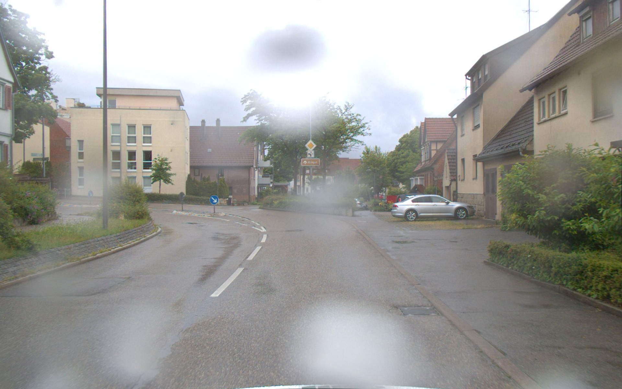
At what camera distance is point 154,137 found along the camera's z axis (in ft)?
192

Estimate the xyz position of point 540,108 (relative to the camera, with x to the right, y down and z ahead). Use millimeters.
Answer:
(8700, -3046, 20275)

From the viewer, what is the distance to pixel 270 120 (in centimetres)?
4344

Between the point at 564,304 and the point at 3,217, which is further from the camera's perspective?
the point at 3,217

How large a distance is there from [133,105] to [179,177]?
9.33 meters

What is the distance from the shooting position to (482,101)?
2983 centimetres

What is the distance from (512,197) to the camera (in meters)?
10.4

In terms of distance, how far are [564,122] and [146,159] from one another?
5287 centimetres

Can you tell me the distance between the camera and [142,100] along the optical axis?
2330 inches

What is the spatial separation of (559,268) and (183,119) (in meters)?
55.1

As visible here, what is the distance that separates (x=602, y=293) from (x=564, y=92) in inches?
521

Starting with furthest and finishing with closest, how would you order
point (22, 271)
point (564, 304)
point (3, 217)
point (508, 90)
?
point (508, 90)
point (3, 217)
point (22, 271)
point (564, 304)

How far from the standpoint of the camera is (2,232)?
32.8 ft

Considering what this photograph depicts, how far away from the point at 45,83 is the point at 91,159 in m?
26.7

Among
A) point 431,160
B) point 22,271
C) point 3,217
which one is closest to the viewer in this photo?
point 22,271

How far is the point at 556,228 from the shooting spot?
996 cm

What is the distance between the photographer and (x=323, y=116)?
3875 centimetres

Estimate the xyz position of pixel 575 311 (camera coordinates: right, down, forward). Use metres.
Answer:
(3.22, 1.42, 6.49)

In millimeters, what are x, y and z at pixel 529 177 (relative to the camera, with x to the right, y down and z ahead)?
(4216, -259, 10324)

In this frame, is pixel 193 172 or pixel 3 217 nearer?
pixel 3 217

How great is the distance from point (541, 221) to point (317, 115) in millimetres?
30153

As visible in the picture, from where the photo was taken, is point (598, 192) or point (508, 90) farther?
point (508, 90)

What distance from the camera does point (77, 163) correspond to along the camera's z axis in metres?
57.0
